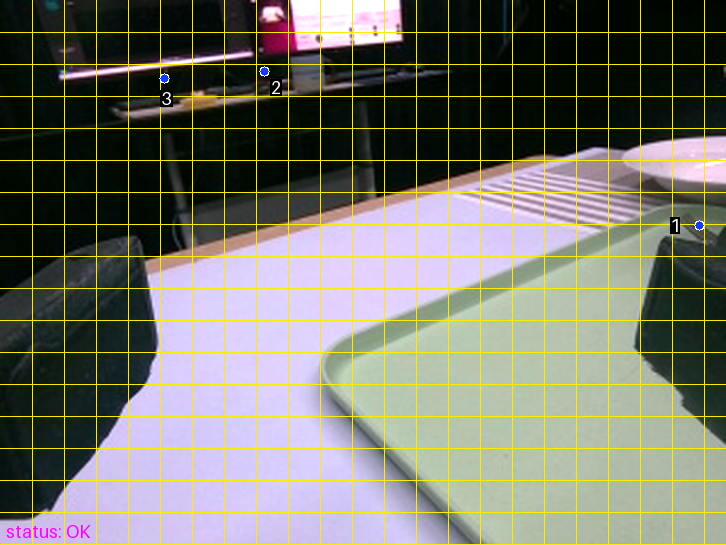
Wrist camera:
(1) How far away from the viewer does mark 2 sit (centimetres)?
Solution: 167 centimeters
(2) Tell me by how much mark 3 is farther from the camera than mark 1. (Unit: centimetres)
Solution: 117 centimeters
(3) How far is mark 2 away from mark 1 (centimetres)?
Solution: 153 centimeters
